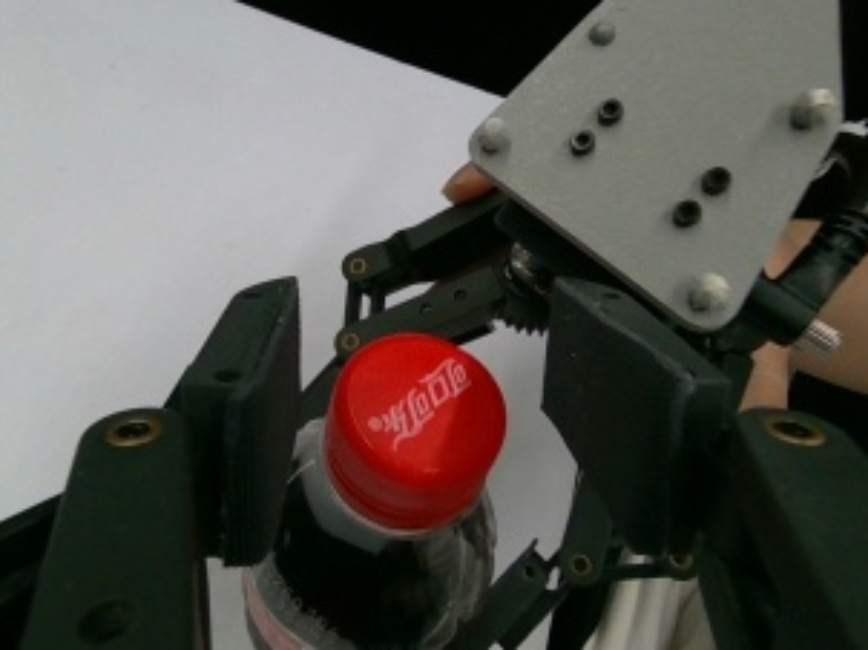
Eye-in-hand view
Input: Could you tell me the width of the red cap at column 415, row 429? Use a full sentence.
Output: A gripper closing on the red cap at column 415, row 429 needs an opening of about 0.030 metres.
